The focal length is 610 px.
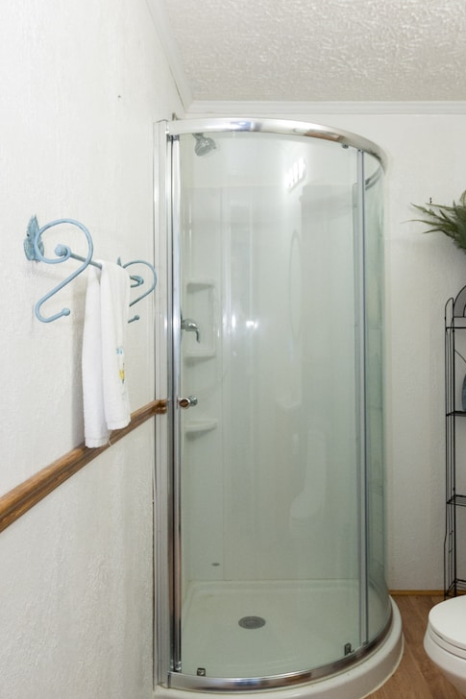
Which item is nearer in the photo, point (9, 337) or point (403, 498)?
point (9, 337)

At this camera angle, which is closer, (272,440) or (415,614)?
(272,440)

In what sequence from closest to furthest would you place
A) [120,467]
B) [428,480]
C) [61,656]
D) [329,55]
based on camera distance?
[61,656] < [120,467] < [329,55] < [428,480]

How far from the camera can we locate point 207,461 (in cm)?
225

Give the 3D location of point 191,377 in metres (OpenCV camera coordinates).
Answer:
(-0.15, 0.10, 2.21)

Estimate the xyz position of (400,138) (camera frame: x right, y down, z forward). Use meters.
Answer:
(0.84, -1.06, 3.02)

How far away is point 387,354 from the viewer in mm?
2956

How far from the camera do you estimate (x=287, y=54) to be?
2.51 m

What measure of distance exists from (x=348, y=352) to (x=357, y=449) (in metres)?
0.38

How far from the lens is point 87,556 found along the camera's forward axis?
1322 mm

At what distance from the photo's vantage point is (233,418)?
226 centimetres

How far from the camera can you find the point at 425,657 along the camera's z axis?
2418 millimetres

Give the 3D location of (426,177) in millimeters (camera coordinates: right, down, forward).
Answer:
(965, -862, 3011)

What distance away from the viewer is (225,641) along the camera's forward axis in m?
2.19

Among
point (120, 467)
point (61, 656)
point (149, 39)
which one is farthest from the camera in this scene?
point (149, 39)

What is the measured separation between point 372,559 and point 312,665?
0.49 m

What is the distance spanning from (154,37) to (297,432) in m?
1.50

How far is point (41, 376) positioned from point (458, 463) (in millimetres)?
2502

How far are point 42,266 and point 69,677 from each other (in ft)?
2.59

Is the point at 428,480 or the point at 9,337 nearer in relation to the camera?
the point at 9,337

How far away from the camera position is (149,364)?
2.02 meters

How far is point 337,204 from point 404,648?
1798 mm

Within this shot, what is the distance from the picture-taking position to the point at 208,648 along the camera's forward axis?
7.09 ft
